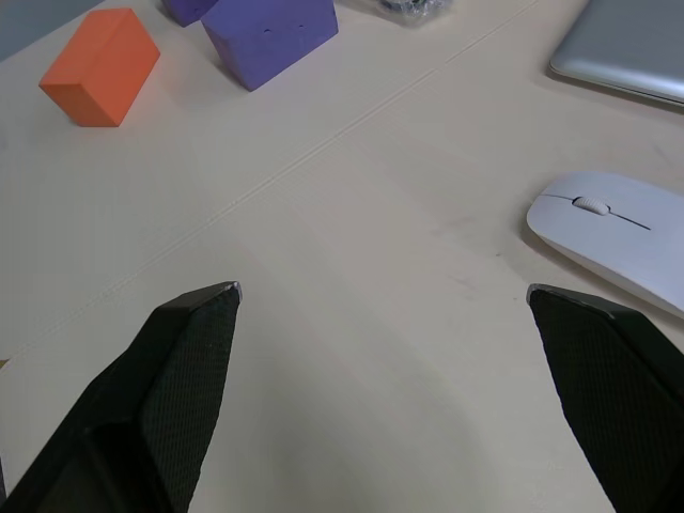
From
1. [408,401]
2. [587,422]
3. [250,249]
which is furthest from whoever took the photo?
[250,249]

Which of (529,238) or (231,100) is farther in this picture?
(231,100)

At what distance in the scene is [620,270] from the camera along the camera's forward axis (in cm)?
20.3

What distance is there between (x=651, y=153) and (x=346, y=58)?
0.247 metres

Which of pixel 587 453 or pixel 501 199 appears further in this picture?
pixel 501 199

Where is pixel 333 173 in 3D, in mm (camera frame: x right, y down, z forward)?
(-6, -59, 311)

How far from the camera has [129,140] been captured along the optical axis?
0.405m

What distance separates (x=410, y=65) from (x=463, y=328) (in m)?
0.231

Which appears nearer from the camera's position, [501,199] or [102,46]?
[501,199]

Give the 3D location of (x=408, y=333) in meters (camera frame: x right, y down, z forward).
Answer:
(0.037, 0.044, 0.233)

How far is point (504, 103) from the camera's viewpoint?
301mm

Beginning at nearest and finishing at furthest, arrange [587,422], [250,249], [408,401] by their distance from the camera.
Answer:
[587,422] < [408,401] < [250,249]

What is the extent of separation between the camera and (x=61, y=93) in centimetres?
37.6

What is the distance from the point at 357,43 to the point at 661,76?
0.235 m

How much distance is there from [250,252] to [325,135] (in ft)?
0.370

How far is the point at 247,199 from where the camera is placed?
0.322 metres

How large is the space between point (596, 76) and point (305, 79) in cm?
22.8

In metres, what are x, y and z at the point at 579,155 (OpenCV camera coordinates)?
(0.148, -0.062, 0.261)

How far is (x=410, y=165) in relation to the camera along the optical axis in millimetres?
295

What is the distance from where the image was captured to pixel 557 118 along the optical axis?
28.1 centimetres

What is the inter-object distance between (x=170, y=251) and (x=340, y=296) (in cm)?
14.5

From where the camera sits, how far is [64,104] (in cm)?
39.0

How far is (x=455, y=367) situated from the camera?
0.215m
